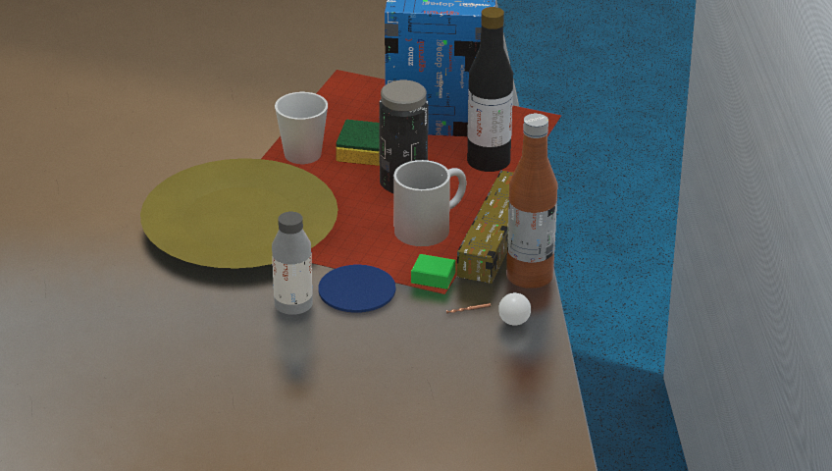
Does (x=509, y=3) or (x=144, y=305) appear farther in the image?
(x=509, y=3)

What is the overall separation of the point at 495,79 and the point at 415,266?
30.4 cm

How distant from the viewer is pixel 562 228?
446.9cm

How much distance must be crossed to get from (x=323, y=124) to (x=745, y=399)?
0.85m

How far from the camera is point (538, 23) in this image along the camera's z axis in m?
5.19

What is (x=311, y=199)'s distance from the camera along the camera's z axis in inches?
113.46

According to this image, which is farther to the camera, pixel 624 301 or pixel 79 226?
pixel 624 301

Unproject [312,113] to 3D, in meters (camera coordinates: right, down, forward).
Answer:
(-0.143, -0.169, 2.988)

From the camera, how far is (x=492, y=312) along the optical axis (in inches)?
106.10

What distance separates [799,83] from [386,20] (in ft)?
1.85

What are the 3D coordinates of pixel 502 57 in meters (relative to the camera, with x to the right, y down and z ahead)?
(0.116, -0.237, 2.879)

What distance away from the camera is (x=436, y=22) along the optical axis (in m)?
2.93

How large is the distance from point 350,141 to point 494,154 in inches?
7.84

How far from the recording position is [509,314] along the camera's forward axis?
2.65 meters

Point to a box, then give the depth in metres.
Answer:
[435, 54], 2.963 metres

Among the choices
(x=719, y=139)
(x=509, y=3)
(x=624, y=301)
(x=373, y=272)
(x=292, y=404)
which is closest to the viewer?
(x=292, y=404)

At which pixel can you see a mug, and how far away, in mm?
(424, 201), 2772 mm

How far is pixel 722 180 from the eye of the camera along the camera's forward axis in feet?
11.30

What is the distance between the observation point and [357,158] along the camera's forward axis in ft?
9.74
